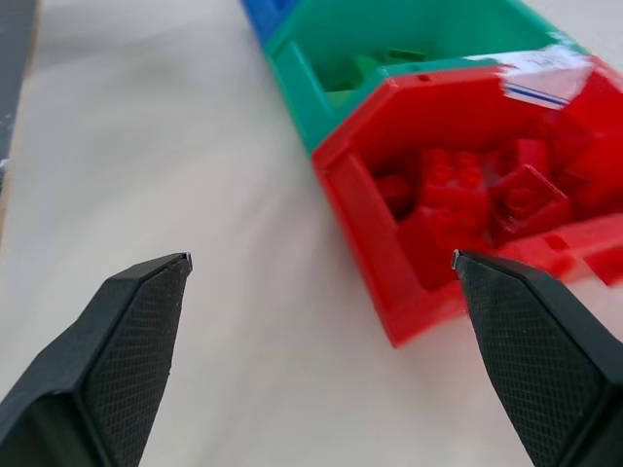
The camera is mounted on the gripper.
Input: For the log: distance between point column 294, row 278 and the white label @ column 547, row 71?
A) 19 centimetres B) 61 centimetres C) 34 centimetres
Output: A) 19 centimetres
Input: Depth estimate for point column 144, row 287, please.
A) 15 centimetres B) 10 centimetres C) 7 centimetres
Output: C) 7 centimetres
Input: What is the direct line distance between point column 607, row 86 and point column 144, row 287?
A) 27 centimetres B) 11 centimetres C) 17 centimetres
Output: A) 27 centimetres
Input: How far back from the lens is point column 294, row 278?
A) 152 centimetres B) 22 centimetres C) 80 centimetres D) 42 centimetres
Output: B) 22 centimetres
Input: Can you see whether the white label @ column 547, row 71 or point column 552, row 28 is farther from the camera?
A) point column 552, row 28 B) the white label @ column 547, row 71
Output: A) point column 552, row 28
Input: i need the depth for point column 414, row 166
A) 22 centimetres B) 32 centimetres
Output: A) 22 centimetres
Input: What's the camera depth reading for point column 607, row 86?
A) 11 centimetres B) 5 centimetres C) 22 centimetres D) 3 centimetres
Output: C) 22 centimetres
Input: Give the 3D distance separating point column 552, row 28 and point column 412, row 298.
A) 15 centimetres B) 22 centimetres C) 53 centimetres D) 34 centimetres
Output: B) 22 centimetres
